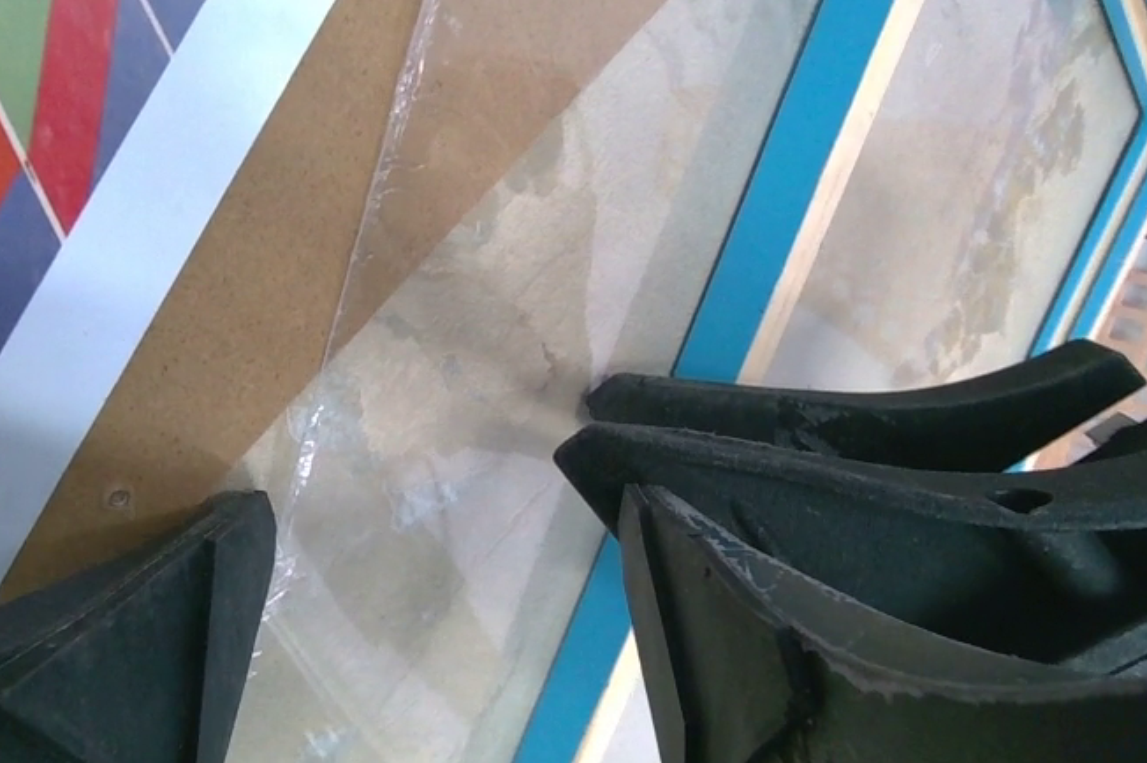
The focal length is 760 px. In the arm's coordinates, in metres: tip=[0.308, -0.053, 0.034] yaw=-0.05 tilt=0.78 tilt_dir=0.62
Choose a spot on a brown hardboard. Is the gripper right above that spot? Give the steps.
Brown hardboard: at (551, 7)
Where the gripper would land: (384, 457)
Offset right in the image ≈ 0.039 m
Offset up in the image ≈ 0.091 m
Image right, in the arm's axes = (cos(yaw), sin(yaw)) = (cos(-0.05), sin(-0.05)) = (0.999, -0.050)
Image up, in the arm's axes = (-sin(yaw), cos(yaw)) = (0.050, 0.999)
Move = offset right * image right + offset up * image up = 0.039 * (0.999, -0.050) + 0.091 * (0.050, 0.999) = (0.044, 0.089) m
New position = tip + move = (0.308, -0.053) + (0.044, 0.089) = (0.352, 0.036) m
Length of the move = sqrt(0.044^2 + 0.089^2) = 0.099 m
Lined up (within 0.02 m)? 0.099 >= 0.02, so no
